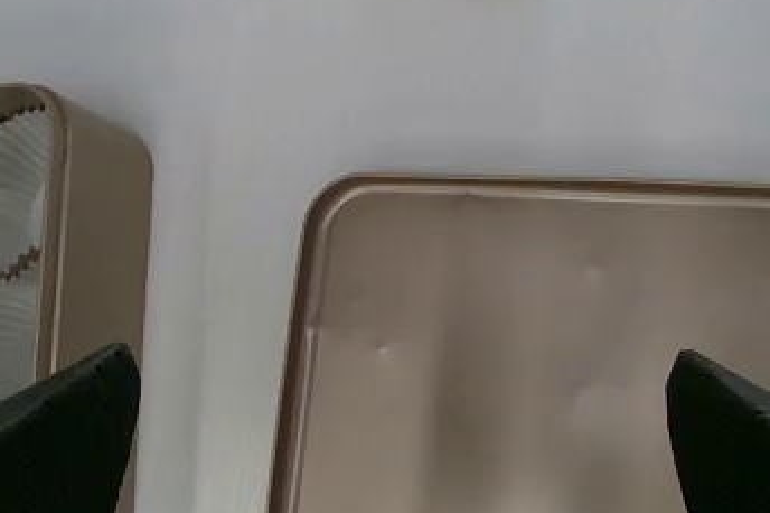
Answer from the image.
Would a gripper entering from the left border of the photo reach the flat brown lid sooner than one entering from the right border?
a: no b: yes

a

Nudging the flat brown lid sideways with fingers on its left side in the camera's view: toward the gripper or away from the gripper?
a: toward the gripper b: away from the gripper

b

